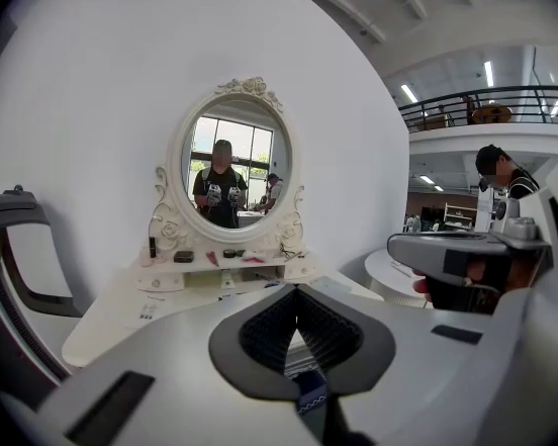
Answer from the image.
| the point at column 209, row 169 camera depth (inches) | 21 |
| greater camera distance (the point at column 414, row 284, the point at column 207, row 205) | point at column 207, row 205 |
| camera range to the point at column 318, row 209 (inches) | 30 |
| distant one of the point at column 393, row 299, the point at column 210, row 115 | point at column 393, row 299 |
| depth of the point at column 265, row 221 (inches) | 26 |
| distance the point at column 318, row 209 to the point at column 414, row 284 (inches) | 26 |
